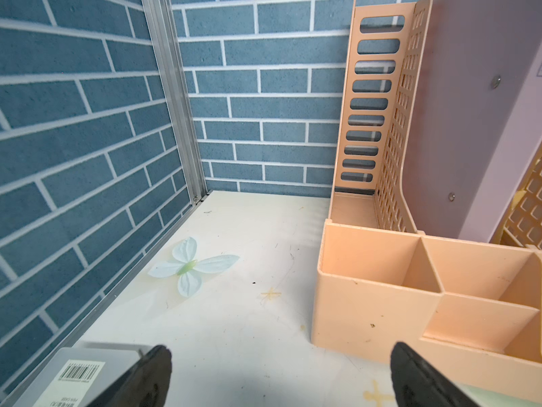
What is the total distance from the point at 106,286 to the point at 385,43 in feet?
1.80

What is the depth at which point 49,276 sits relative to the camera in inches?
10.98

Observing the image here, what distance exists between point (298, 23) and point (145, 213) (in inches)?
15.92

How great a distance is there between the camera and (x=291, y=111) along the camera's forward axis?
453mm

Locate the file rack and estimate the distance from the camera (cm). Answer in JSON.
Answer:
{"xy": [419, 274], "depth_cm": 17.9}

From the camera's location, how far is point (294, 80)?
427 mm

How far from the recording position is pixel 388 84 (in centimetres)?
37.5

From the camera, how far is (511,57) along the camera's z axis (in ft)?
0.51

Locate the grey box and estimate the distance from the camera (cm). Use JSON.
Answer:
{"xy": [77, 373], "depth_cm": 18.1}

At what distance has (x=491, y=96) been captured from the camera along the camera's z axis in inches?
6.62

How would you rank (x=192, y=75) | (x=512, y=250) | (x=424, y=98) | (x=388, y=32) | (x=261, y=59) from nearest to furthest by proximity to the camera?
1. (x=512, y=250)
2. (x=424, y=98)
3. (x=388, y=32)
4. (x=261, y=59)
5. (x=192, y=75)

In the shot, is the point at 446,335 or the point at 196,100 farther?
the point at 196,100

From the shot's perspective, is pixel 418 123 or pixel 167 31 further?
pixel 167 31

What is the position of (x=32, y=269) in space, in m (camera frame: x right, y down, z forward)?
(-0.266, 0.069, 0.262)

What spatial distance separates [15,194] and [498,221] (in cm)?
44.9

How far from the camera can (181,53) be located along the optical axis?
0.46 meters

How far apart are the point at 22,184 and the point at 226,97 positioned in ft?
1.08

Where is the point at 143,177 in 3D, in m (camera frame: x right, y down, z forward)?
(-0.225, -0.041, 0.419)

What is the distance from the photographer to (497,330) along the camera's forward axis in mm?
166
